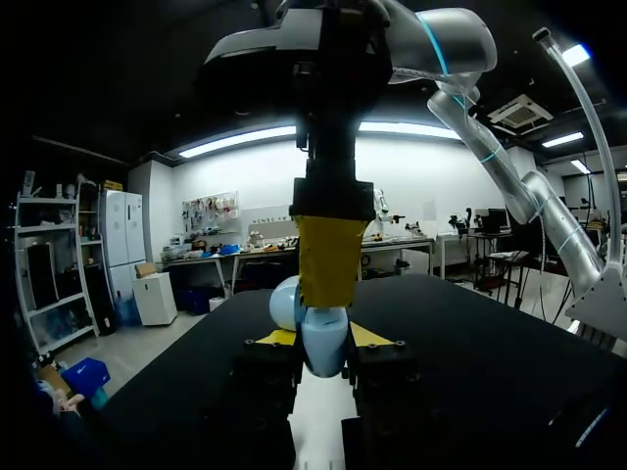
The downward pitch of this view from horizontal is 2 deg.
